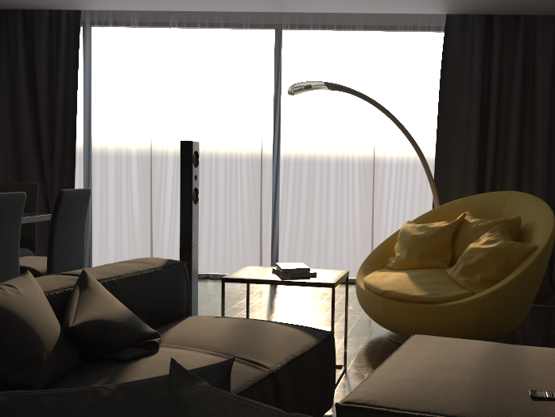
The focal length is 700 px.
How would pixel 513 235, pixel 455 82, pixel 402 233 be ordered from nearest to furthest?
pixel 513 235
pixel 402 233
pixel 455 82

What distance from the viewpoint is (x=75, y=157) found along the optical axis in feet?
23.0

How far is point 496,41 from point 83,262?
3.92 metres

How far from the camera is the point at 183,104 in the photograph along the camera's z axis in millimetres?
6986

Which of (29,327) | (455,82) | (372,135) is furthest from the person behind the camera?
(372,135)

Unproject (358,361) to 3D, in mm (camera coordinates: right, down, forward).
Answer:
(477, 907, 4108)

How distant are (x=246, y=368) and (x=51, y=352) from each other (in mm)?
677

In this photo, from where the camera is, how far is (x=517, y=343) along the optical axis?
4.52 metres

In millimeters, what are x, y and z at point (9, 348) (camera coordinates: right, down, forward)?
(-811, 425, 2227)

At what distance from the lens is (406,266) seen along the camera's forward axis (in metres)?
4.84

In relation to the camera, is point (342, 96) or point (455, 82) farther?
point (342, 96)

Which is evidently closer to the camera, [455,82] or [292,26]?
[455,82]

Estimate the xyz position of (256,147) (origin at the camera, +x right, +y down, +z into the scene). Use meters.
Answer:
(-0.20, -0.59, 6.89)

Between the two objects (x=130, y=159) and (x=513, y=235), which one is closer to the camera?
(x=513, y=235)

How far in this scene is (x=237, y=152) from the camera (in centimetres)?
694

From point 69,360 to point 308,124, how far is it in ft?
15.3

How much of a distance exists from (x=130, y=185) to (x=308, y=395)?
4579mm

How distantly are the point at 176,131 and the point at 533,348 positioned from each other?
4.92 metres

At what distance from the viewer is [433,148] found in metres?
6.64

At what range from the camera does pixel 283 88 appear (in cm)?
675

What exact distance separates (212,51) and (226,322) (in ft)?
14.1

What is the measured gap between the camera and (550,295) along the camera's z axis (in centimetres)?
625

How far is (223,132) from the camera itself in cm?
694
